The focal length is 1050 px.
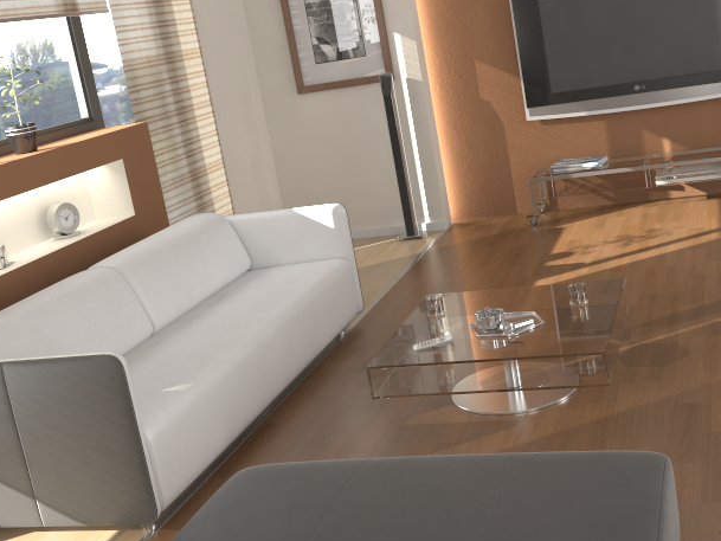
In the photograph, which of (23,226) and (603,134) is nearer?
(23,226)

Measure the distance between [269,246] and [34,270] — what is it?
3.99ft

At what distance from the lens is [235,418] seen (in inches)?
163

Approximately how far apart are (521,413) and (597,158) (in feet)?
11.3

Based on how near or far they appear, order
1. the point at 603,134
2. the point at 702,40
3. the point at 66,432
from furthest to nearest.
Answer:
the point at 603,134 → the point at 702,40 → the point at 66,432

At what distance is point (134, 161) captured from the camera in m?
5.84

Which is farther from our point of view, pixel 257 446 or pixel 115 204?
pixel 115 204

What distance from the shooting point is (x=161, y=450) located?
3633mm

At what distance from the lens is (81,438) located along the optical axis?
358 centimetres

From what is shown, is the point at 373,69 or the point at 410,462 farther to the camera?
the point at 373,69

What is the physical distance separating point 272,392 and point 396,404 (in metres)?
0.52

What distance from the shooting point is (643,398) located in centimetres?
397

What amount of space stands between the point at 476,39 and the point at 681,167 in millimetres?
1678

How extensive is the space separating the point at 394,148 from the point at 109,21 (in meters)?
2.06

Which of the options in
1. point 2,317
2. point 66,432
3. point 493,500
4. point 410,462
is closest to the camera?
point 493,500

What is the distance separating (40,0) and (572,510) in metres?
3.98

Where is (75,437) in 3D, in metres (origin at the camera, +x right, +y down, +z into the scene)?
(-0.95, 0.55, 3.59)

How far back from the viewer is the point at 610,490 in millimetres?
2601

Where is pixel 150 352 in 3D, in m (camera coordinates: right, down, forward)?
(-0.87, 0.34, 4.45)

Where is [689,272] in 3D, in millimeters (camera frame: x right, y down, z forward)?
(1723, 13, 5417)

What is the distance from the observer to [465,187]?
7.64 metres

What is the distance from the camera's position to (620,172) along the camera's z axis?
22.4 ft

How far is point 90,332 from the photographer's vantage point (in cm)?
431
